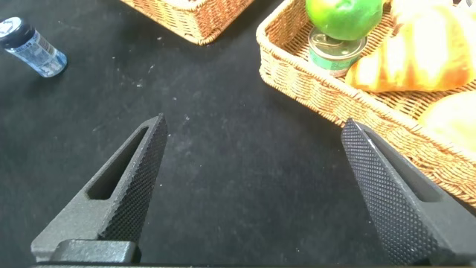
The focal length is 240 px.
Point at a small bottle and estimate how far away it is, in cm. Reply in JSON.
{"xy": [33, 48], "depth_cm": 34.7}
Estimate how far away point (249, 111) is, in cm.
31.0
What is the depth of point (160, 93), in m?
0.341
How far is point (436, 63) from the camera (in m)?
0.223
